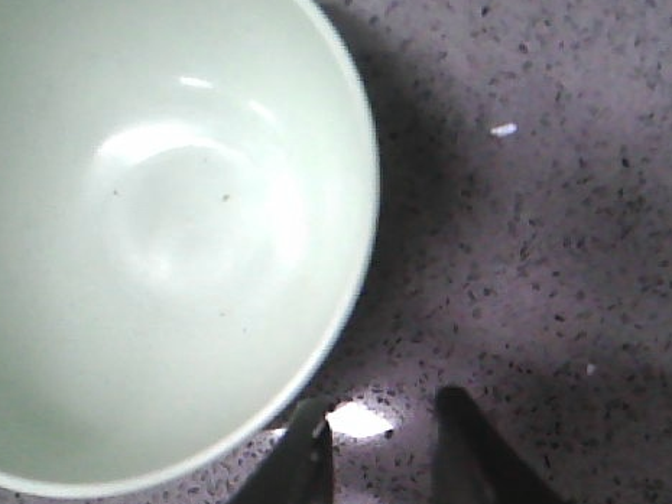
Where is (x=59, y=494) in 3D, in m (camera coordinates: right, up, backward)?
(-0.057, -0.051, -0.153)

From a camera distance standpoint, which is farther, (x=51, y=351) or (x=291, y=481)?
(x=51, y=351)

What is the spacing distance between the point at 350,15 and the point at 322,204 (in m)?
0.06

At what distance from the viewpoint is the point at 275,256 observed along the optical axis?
8.08 inches

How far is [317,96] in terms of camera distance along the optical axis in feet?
0.58

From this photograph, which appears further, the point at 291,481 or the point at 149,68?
the point at 149,68

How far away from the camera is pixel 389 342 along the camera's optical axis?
20.0cm

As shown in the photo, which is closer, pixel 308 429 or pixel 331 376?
pixel 308 429

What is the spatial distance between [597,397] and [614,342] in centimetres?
1.5

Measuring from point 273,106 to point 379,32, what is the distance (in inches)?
1.65

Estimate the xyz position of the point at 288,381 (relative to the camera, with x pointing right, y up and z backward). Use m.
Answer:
(-0.010, -0.027, -0.149)

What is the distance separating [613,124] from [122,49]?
0.447ft

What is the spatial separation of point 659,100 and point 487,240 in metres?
0.06

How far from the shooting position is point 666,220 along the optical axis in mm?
189

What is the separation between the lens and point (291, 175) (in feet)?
0.67

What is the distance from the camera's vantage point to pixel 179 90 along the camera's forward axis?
0.688 feet

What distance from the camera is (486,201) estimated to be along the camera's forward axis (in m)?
0.20

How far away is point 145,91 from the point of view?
0.21m

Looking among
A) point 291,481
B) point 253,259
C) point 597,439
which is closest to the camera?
point 291,481

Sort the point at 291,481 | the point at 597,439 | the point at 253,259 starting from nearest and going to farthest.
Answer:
1. the point at 291,481
2. the point at 597,439
3. the point at 253,259

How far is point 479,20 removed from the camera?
0.21 m

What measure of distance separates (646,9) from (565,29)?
23 millimetres

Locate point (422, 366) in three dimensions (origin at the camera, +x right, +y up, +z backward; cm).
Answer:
(2.4, -3.2, -19.7)
